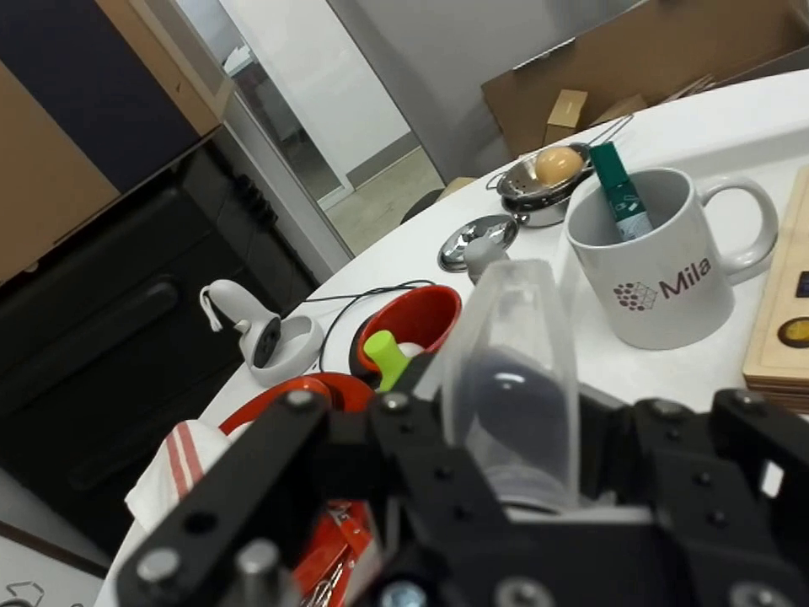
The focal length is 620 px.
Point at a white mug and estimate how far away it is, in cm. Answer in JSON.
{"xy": [658, 275], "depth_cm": 39.8}
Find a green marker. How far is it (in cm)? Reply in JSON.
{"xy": [624, 201], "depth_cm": 43.2}
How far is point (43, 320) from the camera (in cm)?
103.7
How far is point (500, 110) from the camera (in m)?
1.127
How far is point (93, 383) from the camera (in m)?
1.100
